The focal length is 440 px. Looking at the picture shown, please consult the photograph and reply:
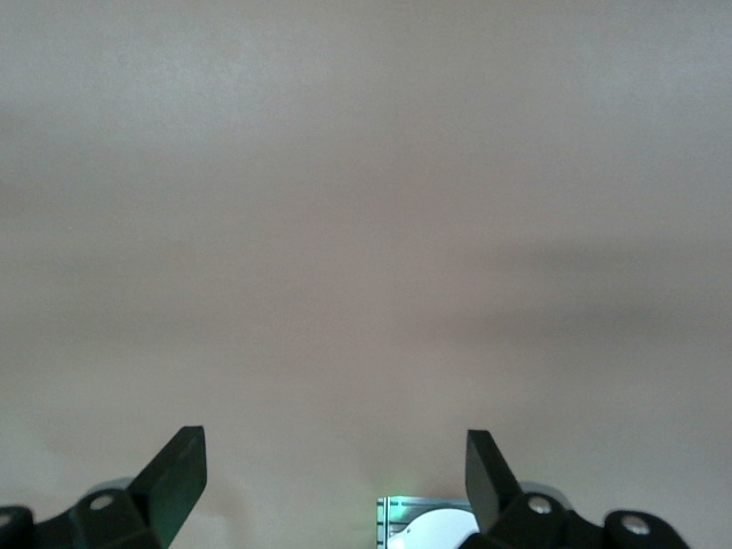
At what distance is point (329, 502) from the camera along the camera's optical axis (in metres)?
0.675

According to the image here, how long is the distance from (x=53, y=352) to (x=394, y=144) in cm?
55.3

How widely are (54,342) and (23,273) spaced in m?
0.102

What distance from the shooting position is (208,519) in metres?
0.697

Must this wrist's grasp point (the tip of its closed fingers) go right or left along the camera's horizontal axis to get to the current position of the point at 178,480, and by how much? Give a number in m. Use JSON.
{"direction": "left", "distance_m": 0.044}

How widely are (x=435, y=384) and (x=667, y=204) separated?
1.188 feet

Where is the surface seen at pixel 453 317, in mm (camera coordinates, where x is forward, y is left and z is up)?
(574, -109, -53)

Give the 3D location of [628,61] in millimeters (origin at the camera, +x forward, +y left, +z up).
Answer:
(476, -282, 234)

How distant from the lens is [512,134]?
1.654ft

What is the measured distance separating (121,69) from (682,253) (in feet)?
2.296

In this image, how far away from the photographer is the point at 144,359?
61.6cm

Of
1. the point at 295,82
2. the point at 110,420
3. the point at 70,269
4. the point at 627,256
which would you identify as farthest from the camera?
the point at 110,420

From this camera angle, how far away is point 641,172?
0.509 metres

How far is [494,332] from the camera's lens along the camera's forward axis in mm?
578

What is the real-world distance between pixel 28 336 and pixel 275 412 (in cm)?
36.1

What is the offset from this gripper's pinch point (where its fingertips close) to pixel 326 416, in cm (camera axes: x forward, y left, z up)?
(46.5, 4.9, -14.0)

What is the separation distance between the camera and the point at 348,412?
625 millimetres

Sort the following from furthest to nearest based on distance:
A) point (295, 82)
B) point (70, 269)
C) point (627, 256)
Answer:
point (70, 269)
point (627, 256)
point (295, 82)

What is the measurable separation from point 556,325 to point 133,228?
1.827 feet

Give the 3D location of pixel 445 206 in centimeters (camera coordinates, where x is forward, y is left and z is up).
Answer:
(53.2, -9.2, 8.4)

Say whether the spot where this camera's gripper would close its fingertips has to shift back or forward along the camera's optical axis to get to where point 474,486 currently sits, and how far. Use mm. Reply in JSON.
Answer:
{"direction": "back", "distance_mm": 28}

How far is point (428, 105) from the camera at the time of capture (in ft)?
1.639

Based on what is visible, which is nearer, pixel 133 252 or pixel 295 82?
pixel 295 82

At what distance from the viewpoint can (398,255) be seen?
0.553 metres

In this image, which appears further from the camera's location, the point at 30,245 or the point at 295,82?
the point at 30,245

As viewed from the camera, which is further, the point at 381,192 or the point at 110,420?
the point at 110,420

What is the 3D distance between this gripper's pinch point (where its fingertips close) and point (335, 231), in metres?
0.403
